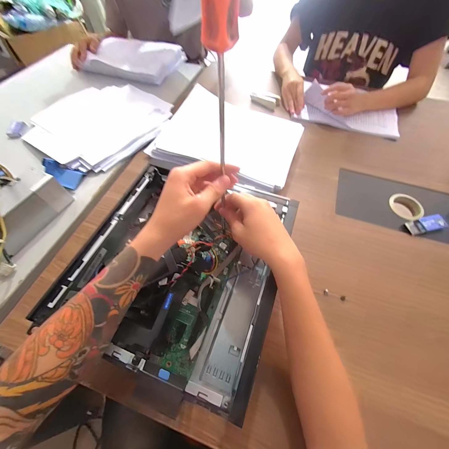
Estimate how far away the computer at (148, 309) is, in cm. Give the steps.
Endpoints: (27, 316), (253, 385)
Real size ≈ 39.7 cm
Apparent size = √((253 − 27)² + (385 − 316)²) = 236 px
Focal length ≈ 220 px
Depth = focal length × real size ÷ apparent size = 220 × 39.7 ÷ 236 = 37.0 cm
